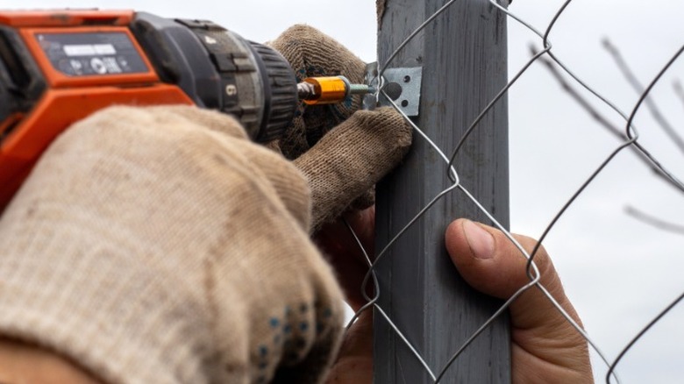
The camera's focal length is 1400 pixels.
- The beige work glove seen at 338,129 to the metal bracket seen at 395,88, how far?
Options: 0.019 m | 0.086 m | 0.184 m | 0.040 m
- 0.040 m
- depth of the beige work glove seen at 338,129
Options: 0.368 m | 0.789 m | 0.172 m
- 0.789 m
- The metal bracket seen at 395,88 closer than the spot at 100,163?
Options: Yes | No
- No
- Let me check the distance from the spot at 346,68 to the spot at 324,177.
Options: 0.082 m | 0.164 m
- 0.082 m
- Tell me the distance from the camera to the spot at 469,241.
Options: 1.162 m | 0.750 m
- 0.750 m
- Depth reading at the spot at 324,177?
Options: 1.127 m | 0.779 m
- 0.779 m
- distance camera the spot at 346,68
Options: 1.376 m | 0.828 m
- 0.828 m
